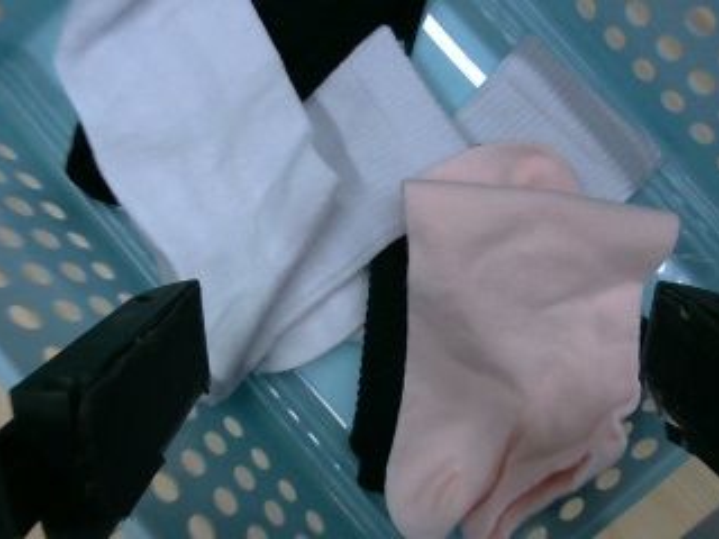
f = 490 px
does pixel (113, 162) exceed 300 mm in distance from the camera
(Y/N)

N

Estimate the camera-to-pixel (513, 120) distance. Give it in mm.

185

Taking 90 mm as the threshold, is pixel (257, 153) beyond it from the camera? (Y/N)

Y

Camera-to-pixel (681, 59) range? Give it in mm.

149

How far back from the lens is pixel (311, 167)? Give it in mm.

158

